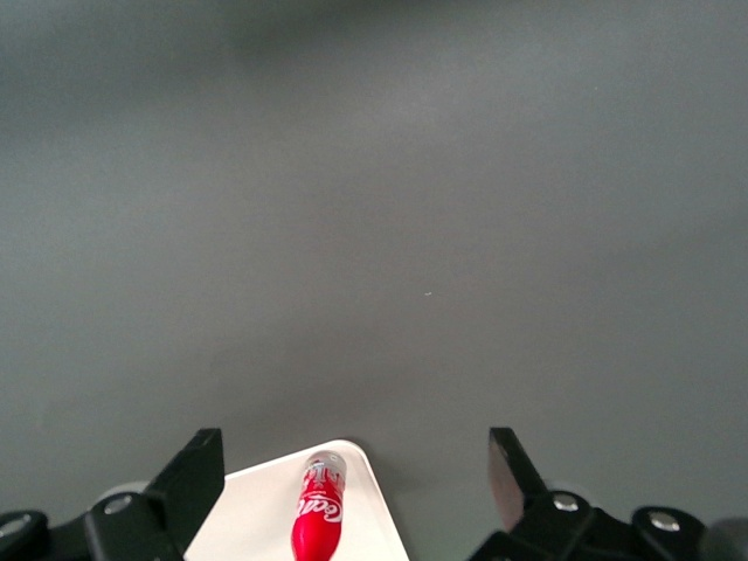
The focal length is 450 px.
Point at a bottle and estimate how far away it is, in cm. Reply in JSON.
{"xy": [316, 534], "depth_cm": 43.3}
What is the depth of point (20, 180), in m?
0.466
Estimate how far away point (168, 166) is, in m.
0.469
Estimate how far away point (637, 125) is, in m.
0.482
